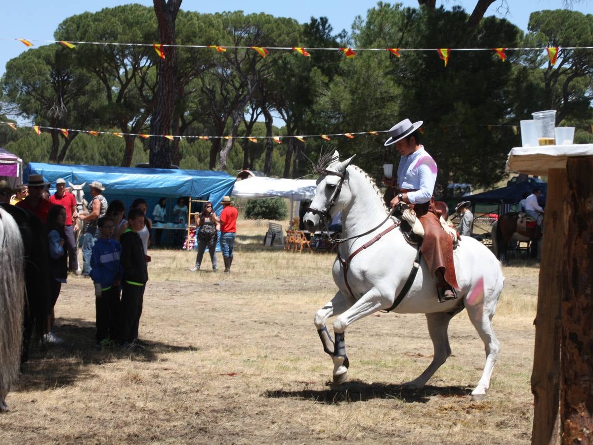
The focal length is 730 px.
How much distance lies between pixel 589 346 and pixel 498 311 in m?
8.80

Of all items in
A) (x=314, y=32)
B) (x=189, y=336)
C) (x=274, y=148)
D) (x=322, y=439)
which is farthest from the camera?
(x=274, y=148)

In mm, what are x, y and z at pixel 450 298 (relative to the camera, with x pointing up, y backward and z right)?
(-706, -6798, 1436)

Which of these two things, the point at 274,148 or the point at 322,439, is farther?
the point at 274,148

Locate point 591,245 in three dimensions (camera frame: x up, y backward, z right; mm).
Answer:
(-134, -4158, 1681)

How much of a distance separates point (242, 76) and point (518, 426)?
39289mm

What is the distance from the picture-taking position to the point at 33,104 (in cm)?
4806

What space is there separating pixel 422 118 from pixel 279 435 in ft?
68.3

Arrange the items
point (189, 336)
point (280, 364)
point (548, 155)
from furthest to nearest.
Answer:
point (189, 336)
point (280, 364)
point (548, 155)

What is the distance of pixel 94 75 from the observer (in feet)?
142

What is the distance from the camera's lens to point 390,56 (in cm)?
2606

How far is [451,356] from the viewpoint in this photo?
8.90 m

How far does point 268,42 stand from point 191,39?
227 inches

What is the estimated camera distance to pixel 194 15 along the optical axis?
39.8 metres

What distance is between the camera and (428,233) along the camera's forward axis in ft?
22.1

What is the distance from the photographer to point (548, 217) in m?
4.44

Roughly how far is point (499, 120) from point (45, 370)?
20.8m

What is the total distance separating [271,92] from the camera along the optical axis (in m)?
45.3

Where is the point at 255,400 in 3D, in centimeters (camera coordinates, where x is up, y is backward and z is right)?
(-158, -653, -36)

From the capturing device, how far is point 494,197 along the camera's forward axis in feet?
87.9

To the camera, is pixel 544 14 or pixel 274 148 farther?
pixel 274 148

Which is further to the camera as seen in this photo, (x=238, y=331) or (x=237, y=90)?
(x=237, y=90)

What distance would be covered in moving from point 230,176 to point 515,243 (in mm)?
10172
